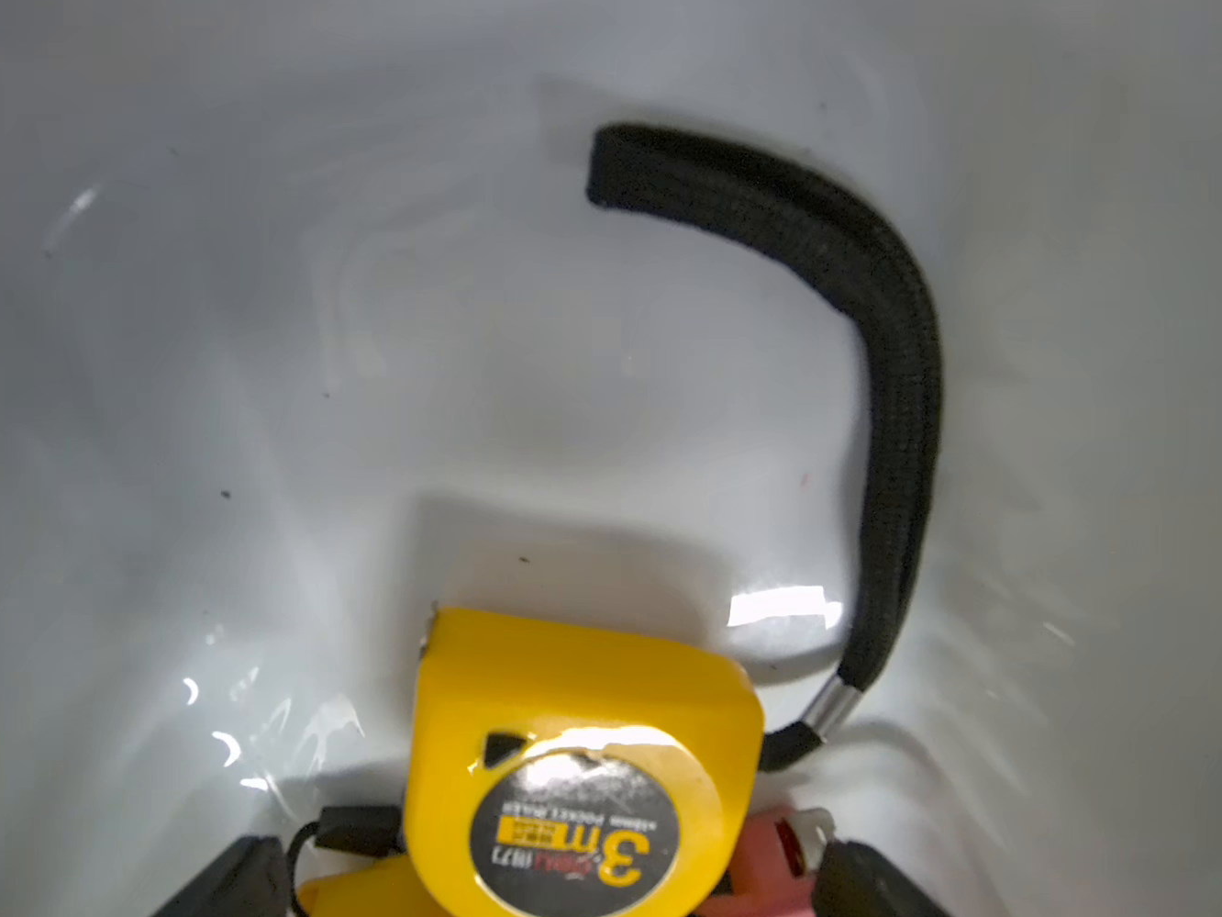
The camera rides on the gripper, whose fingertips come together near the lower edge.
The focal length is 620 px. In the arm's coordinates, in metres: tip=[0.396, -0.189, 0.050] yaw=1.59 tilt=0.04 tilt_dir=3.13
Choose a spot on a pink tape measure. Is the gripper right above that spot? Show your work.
Pink tape measure: at (760, 904)
Going straight down, the gripper lands at: (553, 841)
Error right in the image ≈ 0.041 m
Error up in the image ≈ -0.029 m
Image right, in the arm's axes = (cos(yaw), sin(yaw)) = (cos(1.59), sin(1.59)) = (-0.019, 1.000)
Image up, in the arm's axes = (-sin(yaw), cos(yaw)) = (-1.000, -0.019)
Move = error right * image right + error up * image up = 0.041 * (-0.019, 1.000) + (-0.029) * (-1.000, -0.019) = (0.028, 0.042) m
Target = tip + move = (0.396, -0.189) + (0.028, 0.042) = (0.424, -0.147) m
Length of the move = sqrt(0.028^2 + 0.042^2) = 0.050 m
Lined up (within 0.02 m)? 0.050 >= 0.02, so no
